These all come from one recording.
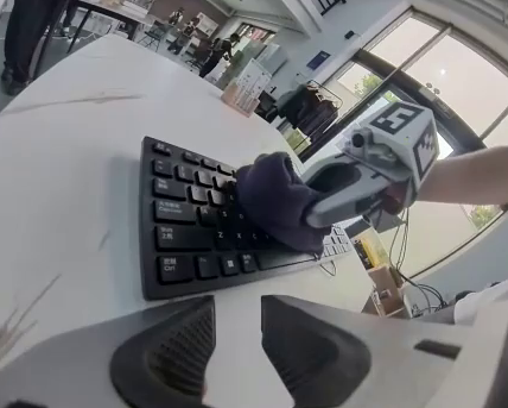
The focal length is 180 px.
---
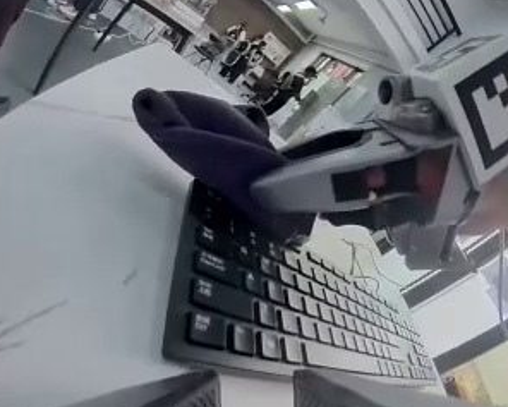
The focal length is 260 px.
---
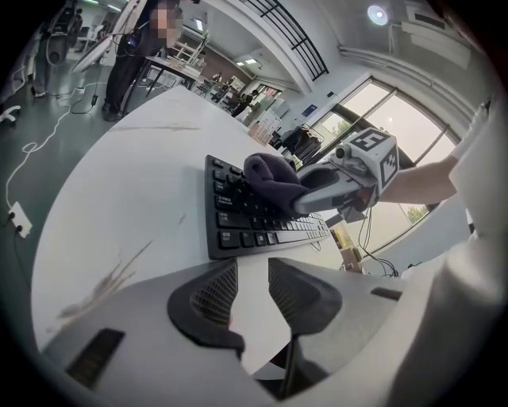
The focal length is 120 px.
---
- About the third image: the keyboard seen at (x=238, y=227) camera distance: 10.7 cm
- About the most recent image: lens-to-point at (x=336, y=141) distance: 249.6 cm
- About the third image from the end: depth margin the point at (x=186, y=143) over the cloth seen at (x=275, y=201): 4.9 cm
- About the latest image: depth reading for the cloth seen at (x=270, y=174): 13.0 cm
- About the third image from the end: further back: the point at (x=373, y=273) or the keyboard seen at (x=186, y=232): the point at (x=373, y=273)
